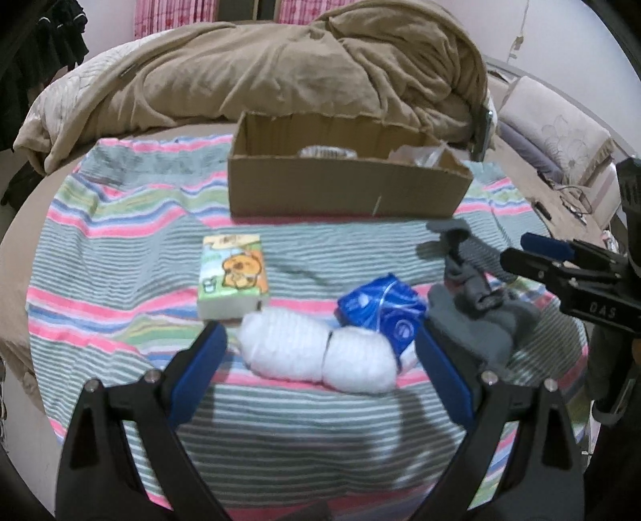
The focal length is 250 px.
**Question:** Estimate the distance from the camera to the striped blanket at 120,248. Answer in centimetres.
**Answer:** approx. 19.4 centimetres

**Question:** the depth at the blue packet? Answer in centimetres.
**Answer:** approx. 17.5 centimetres

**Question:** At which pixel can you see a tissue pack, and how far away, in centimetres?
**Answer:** 232,276, 14.5 centimetres

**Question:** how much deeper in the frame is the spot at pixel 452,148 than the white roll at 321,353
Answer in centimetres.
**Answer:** approx. 45.3 centimetres

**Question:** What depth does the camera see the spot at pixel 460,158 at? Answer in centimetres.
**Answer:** approx. 53.8 centimetres

